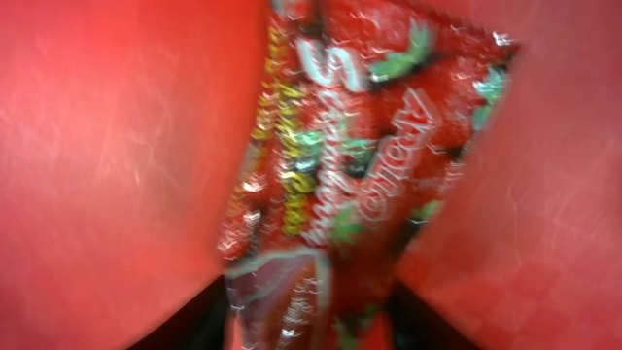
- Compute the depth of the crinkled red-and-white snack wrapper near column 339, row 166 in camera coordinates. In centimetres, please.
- 8.0 cm
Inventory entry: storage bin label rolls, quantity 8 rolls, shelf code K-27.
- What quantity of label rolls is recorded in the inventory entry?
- 8 rolls
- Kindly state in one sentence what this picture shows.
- The picture shows a close view of a glossy red wrapper with printed lettering against a reddish background.
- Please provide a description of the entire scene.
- A shiny red packet with green accents and white and yellow lettering lies in the middle of the view, over a reddish surface. Dark shapes, probably parts of the gripper, appear at the bottom edge on either side of the packet. The surroundings are plain and mostly red.
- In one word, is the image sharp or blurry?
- Blurry
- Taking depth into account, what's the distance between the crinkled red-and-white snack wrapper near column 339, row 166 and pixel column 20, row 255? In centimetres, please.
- 10.1 cm
